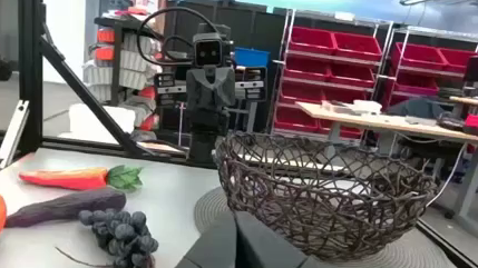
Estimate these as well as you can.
How far would my fingertips travel in a straight line to get to the slim dark purple eggplant near column 62, row 208 in millimetres?
Answer:
Distance from the fingertips to the slim dark purple eggplant near column 62, row 208: 413mm.
How far would my fingertips travel in a straight line to get to the basket near column 340, row 197 in millimetres?
Answer:
Distance from the fingertips to the basket near column 340, row 197: 322mm.
